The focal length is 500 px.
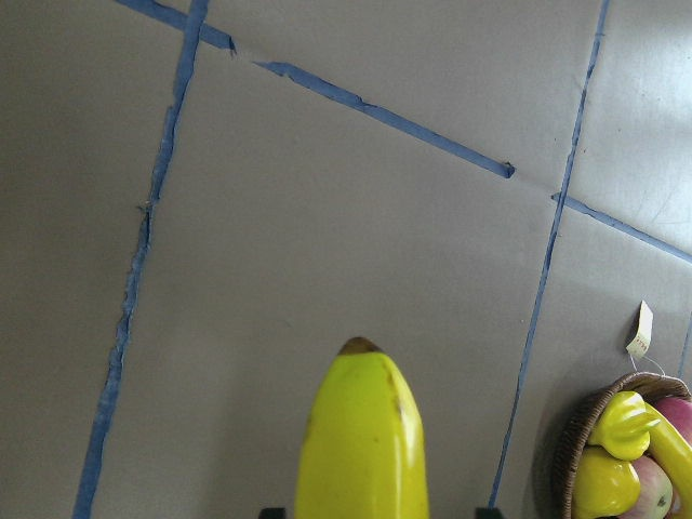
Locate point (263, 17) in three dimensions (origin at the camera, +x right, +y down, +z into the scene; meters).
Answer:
(-0.052, -0.153, 0.314)

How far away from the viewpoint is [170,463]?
0.32m

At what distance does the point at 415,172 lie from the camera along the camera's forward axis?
1.319ft

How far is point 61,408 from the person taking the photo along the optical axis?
277 mm

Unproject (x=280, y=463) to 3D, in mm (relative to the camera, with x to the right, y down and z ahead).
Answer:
(-48, 146, 364)

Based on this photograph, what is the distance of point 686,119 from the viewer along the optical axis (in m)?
0.66

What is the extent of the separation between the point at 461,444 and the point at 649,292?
0.37 metres

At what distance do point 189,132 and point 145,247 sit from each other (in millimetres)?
72

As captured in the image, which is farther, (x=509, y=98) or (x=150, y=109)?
(x=509, y=98)

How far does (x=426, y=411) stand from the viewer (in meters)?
0.45

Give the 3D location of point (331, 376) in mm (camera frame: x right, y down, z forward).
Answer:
(-5, 38, 167)

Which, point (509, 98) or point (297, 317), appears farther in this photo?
point (509, 98)

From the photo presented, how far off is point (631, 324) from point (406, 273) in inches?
15.73

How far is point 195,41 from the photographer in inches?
11.50

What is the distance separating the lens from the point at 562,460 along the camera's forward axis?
21.38 inches

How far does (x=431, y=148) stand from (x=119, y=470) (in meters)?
0.32

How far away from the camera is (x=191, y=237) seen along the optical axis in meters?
0.31

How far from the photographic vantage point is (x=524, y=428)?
535 mm

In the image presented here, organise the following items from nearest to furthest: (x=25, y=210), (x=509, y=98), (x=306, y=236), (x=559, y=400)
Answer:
(x=25, y=210)
(x=306, y=236)
(x=509, y=98)
(x=559, y=400)

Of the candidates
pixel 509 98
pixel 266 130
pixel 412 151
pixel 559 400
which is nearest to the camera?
pixel 266 130

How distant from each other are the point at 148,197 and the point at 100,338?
0.278 ft

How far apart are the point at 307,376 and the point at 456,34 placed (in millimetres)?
297

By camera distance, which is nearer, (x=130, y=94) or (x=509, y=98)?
(x=130, y=94)
